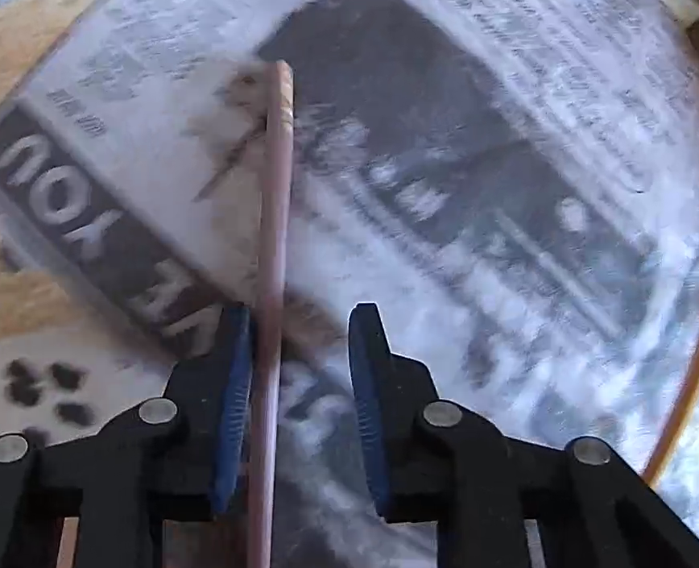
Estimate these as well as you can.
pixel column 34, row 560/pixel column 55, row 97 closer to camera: pixel column 34, row 560
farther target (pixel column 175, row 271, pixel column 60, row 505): pixel column 175, row 271
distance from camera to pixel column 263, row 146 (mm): 134
